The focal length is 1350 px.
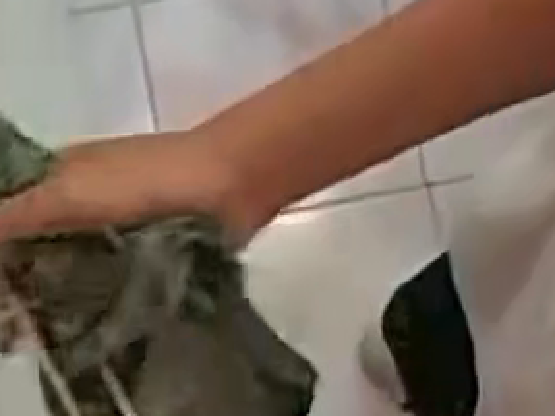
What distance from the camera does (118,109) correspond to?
1.571 m

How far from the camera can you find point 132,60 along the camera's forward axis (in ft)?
5.187

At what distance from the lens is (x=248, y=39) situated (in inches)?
63.11

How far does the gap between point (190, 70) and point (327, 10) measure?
0.181 m

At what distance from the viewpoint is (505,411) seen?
632mm

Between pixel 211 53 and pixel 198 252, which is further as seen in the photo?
pixel 211 53

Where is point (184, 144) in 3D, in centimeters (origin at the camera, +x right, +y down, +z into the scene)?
(-4.0, -2.8, 58.2)

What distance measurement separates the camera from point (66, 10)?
5.137 ft

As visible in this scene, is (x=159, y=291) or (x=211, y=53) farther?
(x=211, y=53)

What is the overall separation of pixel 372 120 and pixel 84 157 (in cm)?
12.5

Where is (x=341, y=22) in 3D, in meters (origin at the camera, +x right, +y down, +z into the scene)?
(0.076, -0.222, 1.618)

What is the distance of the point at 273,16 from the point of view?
1612mm

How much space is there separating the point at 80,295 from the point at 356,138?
0.444ft

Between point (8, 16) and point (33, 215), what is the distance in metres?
1.008

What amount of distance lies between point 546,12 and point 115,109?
1.052m

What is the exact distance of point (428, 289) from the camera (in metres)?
1.062

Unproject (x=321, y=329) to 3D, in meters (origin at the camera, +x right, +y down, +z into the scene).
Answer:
(0.058, 0.159, 1.761)

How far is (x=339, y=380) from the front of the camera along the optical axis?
1.775 m

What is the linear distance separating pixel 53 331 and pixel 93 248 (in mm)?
39

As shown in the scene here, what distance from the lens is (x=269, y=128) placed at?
579 mm
